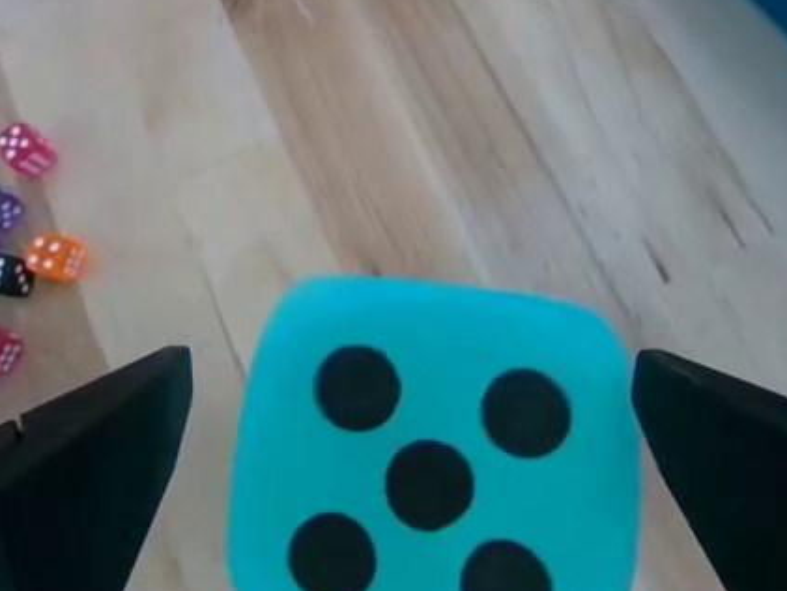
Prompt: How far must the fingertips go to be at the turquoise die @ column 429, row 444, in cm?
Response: 1.7 centimetres

